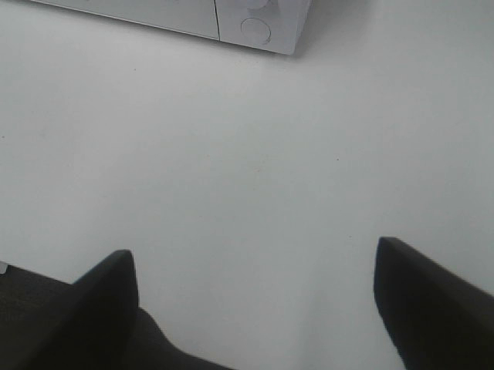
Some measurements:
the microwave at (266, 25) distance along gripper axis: 36 centimeters
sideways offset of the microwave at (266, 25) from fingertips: right: 3 centimeters
